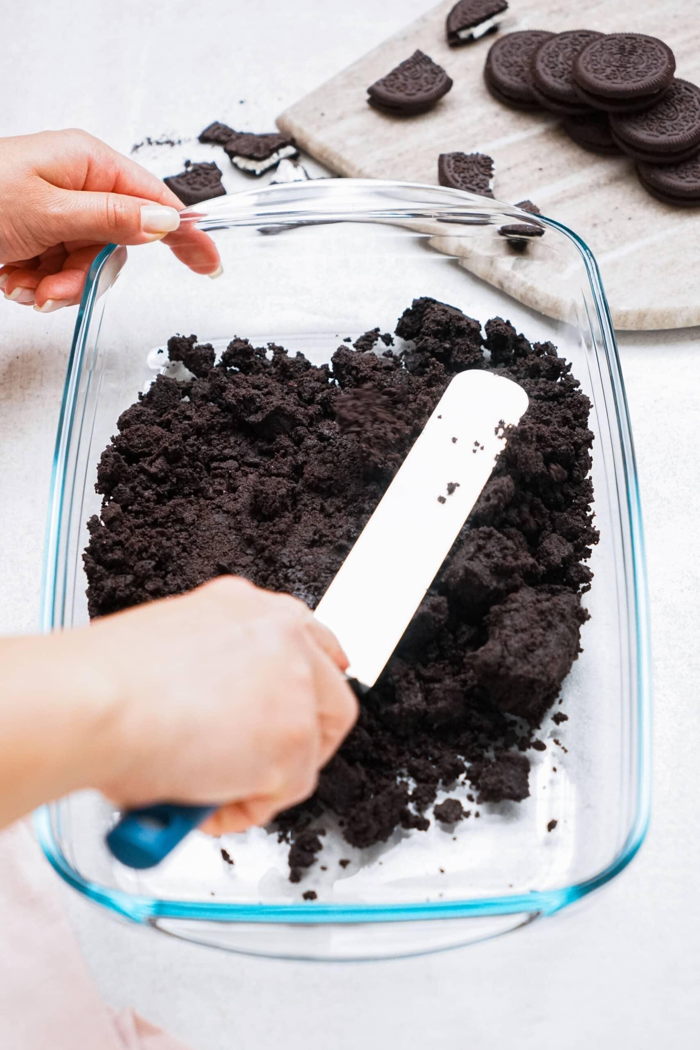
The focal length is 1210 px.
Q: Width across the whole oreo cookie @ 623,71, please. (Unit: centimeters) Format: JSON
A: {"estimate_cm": 4.5}
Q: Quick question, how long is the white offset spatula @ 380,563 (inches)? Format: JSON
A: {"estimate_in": 8.5}
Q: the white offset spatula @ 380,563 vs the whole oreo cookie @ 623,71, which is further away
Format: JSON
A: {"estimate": "whole oreo cookie"}
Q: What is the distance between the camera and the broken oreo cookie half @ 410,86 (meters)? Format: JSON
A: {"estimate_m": 0.573}
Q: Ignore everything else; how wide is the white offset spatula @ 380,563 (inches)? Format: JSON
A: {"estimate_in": 1.2}
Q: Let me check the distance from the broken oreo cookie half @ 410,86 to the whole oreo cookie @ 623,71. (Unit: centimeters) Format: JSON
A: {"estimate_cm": 10.2}
